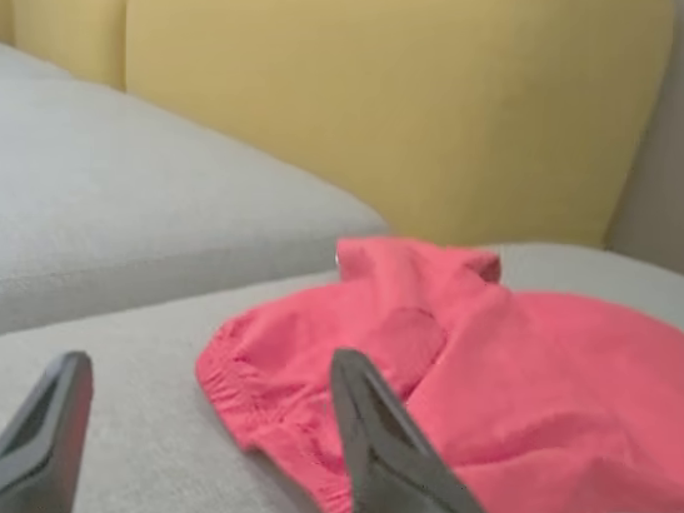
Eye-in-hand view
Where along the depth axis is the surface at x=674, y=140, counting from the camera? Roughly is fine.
~905 mm

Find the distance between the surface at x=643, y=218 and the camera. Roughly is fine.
~938 mm

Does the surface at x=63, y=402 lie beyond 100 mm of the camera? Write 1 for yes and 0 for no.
0

